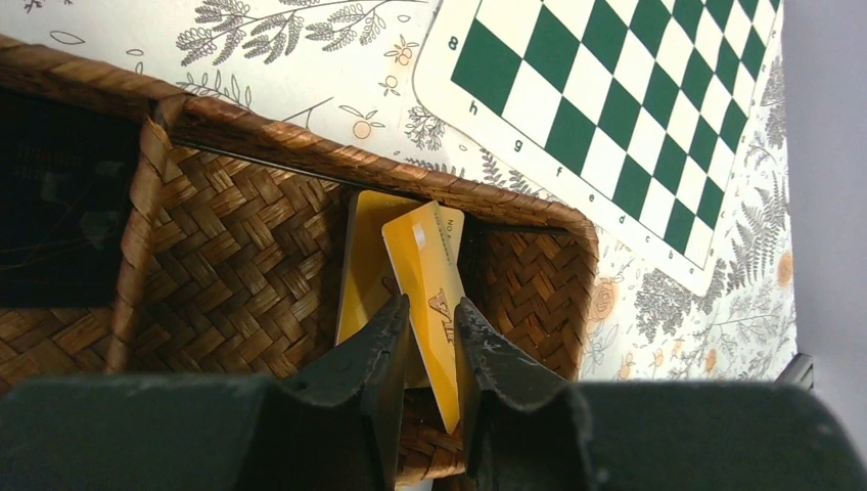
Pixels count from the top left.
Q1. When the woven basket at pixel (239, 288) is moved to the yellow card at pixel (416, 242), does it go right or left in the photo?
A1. Right

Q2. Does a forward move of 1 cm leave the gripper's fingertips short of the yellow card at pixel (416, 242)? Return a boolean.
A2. True

